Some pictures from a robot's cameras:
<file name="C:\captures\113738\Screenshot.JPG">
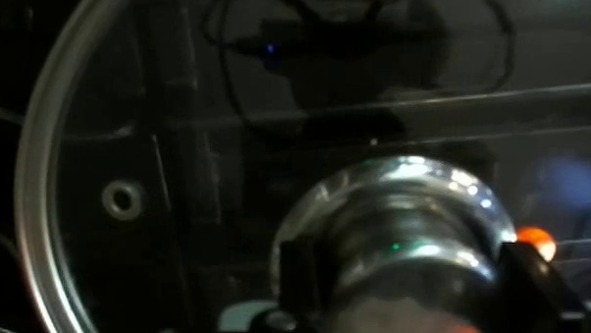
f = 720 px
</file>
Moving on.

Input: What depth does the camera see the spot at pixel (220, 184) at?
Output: approx. 19.3 cm
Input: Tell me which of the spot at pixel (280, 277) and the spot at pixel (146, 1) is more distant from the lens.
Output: the spot at pixel (146, 1)
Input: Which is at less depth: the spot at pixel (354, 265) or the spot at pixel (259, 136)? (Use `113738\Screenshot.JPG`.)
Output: the spot at pixel (354, 265)
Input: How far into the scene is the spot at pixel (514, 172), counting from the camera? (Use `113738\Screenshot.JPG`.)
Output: approx. 19.7 cm
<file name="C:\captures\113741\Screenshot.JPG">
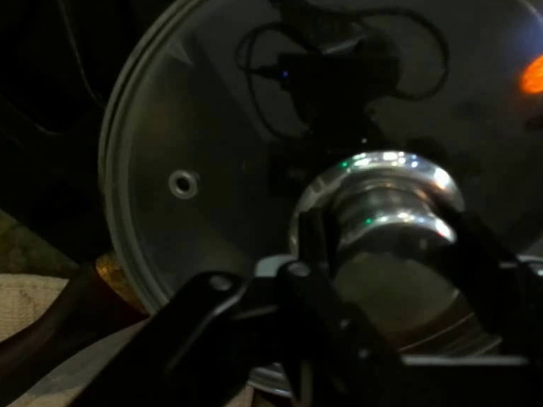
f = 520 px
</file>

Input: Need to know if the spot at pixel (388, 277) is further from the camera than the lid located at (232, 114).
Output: no
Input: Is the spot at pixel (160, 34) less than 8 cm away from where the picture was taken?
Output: no
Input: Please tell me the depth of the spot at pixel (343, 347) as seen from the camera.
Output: approx. 9.1 cm
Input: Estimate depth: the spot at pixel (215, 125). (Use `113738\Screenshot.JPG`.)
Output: approx. 18.8 cm
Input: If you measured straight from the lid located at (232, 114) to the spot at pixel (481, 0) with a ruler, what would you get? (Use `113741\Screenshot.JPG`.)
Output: approx. 9.3 cm
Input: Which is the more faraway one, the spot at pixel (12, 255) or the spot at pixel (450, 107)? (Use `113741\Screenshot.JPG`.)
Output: the spot at pixel (12, 255)
